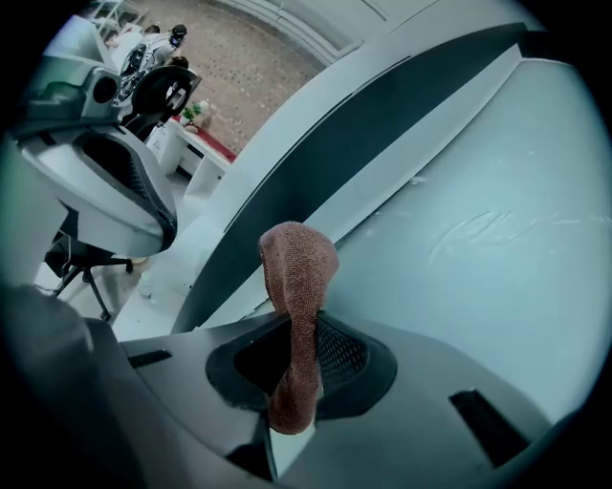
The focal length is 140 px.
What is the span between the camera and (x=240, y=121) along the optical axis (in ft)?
4.889

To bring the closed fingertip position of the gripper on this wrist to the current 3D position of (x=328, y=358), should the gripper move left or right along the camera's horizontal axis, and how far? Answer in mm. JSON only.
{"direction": "right", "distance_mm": 21}

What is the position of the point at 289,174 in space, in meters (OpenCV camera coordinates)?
(-0.018, -0.068, 0.138)

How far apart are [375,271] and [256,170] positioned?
1.076 metres

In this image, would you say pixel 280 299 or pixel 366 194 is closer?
pixel 280 299

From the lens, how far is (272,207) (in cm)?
15.5

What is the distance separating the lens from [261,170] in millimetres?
955

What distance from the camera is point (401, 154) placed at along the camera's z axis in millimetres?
136

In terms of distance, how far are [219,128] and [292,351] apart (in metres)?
2.452

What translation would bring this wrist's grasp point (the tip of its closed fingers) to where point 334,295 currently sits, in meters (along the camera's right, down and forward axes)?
(0.036, 0.005, 0.041)

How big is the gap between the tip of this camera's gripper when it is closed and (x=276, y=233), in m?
0.063

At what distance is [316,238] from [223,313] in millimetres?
284

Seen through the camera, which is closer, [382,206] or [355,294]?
[355,294]

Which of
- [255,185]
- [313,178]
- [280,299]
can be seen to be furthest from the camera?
[255,185]

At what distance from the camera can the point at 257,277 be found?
0.213m

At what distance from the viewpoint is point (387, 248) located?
0.130 m

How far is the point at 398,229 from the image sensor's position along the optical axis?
5.22 inches

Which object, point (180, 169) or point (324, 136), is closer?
point (324, 136)

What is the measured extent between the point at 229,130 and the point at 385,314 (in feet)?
7.864

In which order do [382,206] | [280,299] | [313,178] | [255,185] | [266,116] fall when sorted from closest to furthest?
[280,299] < [313,178] < [382,206] < [255,185] < [266,116]

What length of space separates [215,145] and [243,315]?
199.7 centimetres

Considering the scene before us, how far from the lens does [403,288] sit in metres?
0.100

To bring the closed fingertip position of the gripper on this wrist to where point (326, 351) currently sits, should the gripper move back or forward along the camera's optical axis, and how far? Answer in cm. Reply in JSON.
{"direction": "back", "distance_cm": 2.5}

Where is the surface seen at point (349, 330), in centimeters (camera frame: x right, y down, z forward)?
(2.3, 4.8, 6.9)

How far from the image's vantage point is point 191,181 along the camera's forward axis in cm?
132.5

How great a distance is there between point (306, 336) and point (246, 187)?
1.130m

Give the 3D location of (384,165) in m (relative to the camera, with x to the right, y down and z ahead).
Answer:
(0.090, -0.087, 0.143)
